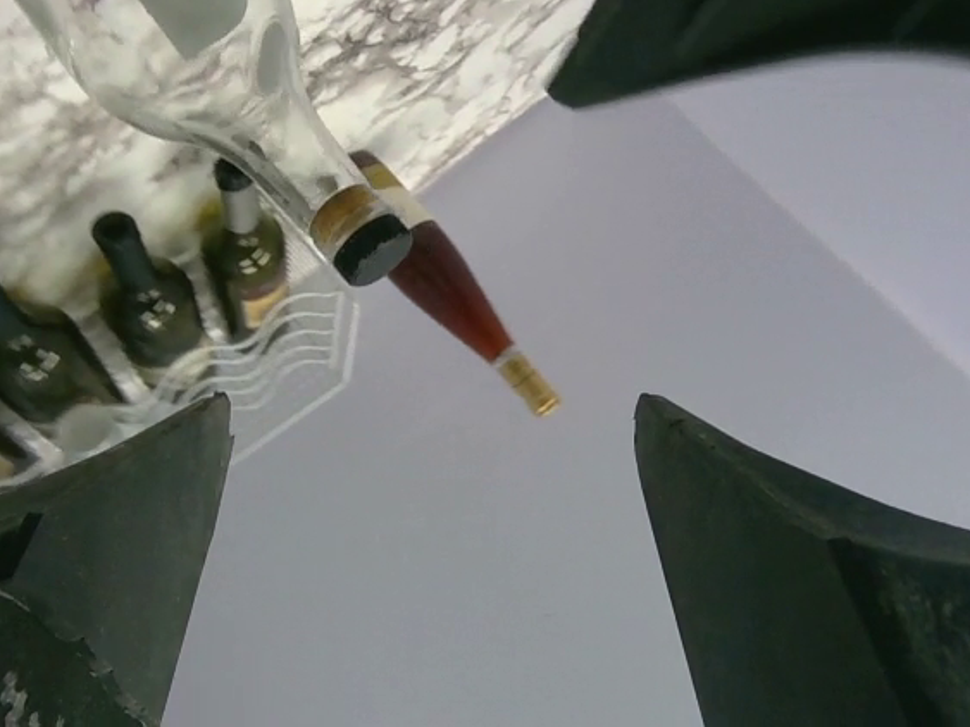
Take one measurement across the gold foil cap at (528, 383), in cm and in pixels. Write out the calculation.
Actual size ≈ 6.7 cm
Opposite edges: (504, 357), (552, 409)
Size in pixels = √((552 − 504)² + (409 − 357)²) = 71 px
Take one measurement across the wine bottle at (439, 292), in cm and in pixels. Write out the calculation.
Actual size ≈ 6.3 cm
Opposite edges: (420, 308), (469, 268)
Size in pixels = √((469 − 420)² + (308 − 268)²) = 63 px
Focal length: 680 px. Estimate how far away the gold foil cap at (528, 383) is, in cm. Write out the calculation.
Depth = focal length × actual size ÷ size in pixels = 680 × 6.7 ÷ 71 = 64.2 cm
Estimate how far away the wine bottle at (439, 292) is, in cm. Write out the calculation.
Depth = focal length × actual size ÷ size in pixels = 680 × 6.3 ÷ 63 = 68.0 cm
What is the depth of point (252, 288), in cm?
59.3
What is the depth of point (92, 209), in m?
0.50
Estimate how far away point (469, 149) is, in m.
0.88
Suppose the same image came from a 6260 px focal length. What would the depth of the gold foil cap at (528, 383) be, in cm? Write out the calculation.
Depth = focal length × actual size ÷ size in pixels = 6260 × 6.7 ÷ 71 = 590.7 cm
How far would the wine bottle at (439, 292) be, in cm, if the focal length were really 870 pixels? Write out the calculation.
Depth = focal length × actual size ÷ size in pixels = 870 × 6.3 ÷ 63 = 87.0 cm
